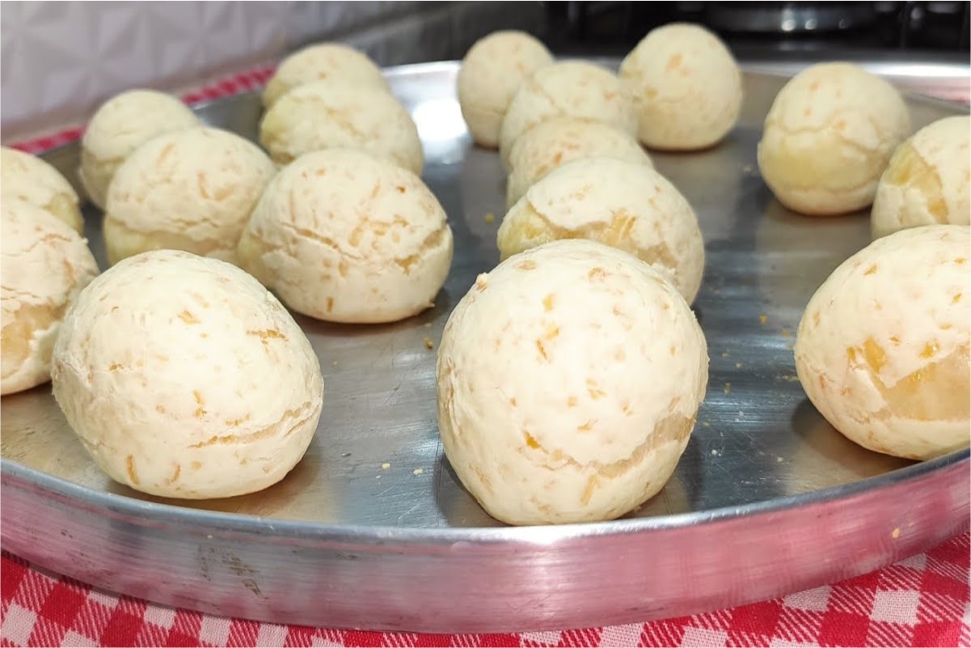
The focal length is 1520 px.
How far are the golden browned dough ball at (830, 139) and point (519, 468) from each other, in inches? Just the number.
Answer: 7.0
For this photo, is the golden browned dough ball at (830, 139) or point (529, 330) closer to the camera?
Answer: point (529, 330)
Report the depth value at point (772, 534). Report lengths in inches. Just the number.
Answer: 11.8
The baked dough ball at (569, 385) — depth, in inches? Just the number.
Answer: 12.1
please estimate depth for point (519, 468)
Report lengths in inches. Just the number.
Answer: 12.3
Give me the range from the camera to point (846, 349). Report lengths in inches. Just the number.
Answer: 13.1
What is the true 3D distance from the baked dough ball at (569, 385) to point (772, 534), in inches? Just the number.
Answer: 2.0
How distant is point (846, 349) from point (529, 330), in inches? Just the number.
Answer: 2.9
